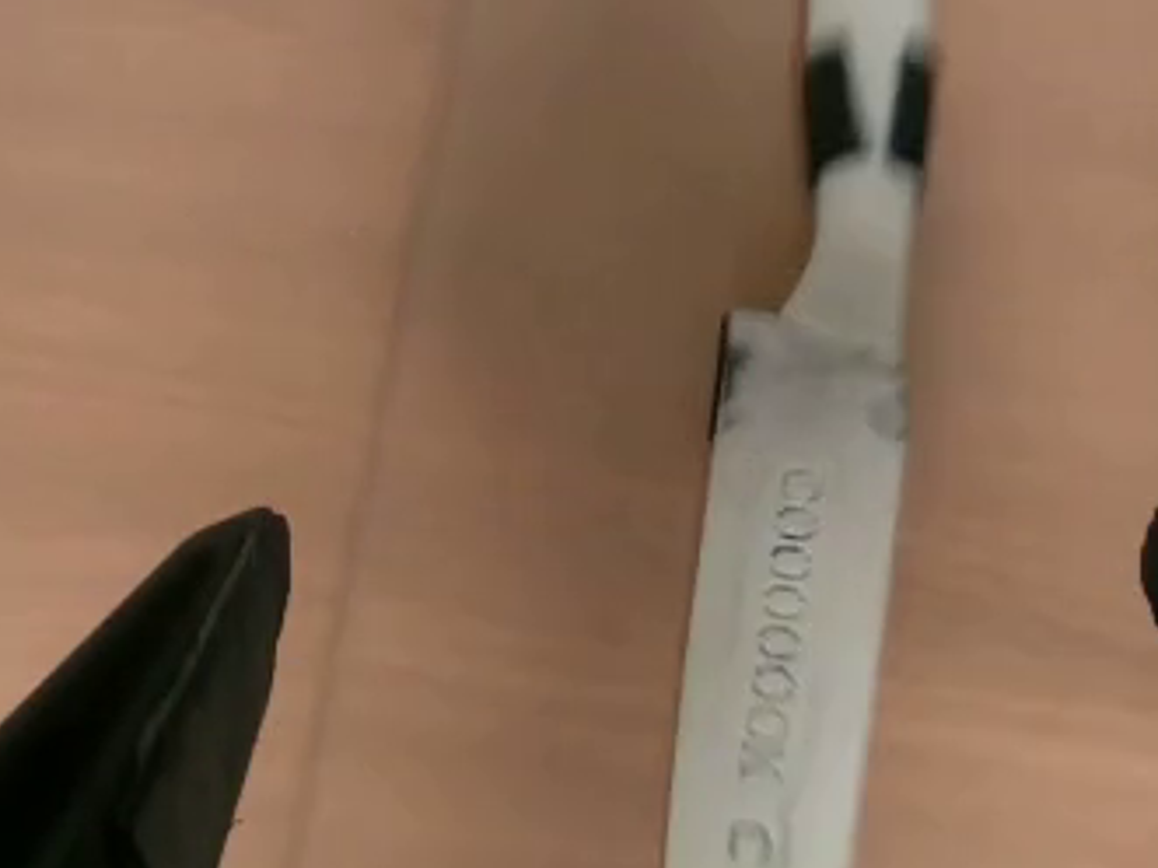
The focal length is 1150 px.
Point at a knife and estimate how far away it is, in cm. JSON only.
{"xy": [792, 600], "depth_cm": 27.1}
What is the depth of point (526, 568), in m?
0.286
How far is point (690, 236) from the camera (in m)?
0.301
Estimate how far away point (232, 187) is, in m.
0.304
